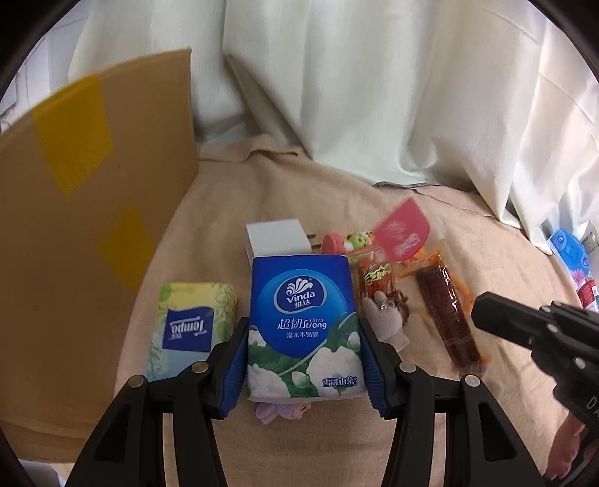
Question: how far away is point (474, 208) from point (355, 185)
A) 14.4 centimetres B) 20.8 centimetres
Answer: B

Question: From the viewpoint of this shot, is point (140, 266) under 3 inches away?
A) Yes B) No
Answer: B

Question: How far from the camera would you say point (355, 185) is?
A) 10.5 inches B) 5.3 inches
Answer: A

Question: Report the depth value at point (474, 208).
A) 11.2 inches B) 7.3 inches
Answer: A

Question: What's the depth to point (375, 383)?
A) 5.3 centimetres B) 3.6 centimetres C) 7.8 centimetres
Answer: C

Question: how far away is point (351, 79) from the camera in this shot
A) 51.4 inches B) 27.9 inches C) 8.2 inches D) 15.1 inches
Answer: C

